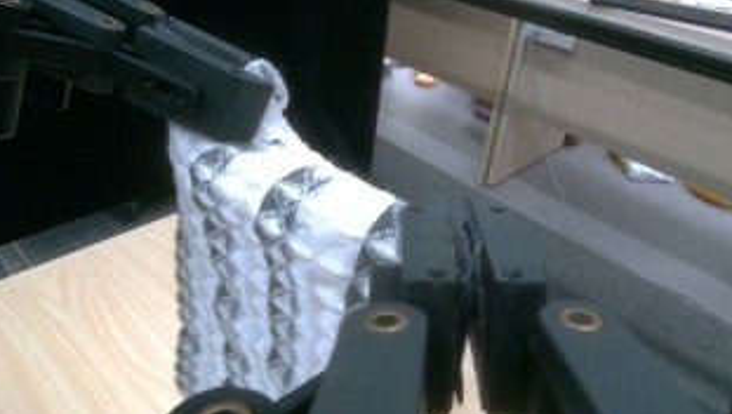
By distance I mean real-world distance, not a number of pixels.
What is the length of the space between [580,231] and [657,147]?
40.1cm

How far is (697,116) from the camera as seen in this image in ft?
4.281

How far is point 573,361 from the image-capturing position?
0.060 m

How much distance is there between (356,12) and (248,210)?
1379 mm

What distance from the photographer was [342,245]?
0.402 ft

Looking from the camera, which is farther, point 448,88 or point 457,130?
point 448,88

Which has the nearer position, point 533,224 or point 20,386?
point 20,386

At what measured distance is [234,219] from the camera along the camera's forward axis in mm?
145

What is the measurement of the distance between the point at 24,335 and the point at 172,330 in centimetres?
12.9

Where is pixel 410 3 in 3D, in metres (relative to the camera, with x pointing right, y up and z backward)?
(0.168, 0.752, -1.870)

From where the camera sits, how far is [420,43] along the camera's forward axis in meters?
1.908

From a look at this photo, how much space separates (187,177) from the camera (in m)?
0.163

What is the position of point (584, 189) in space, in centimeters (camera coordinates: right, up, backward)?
(85.0, 6.9, -192.3)

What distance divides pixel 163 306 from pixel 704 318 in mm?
1474

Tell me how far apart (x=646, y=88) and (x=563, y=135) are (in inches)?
28.86

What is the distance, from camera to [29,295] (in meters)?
0.535

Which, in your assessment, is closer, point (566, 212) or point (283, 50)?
point (283, 50)

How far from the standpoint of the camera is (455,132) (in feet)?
7.287

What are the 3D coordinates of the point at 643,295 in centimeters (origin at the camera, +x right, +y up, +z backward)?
(82.6, -26.3, -146.1)

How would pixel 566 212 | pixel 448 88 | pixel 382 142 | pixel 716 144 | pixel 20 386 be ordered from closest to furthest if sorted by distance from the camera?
pixel 20 386 < pixel 716 144 < pixel 566 212 < pixel 382 142 < pixel 448 88

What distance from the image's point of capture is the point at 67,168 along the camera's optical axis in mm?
1100

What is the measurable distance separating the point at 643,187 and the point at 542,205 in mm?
498

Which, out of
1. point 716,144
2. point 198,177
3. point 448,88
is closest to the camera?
point 198,177
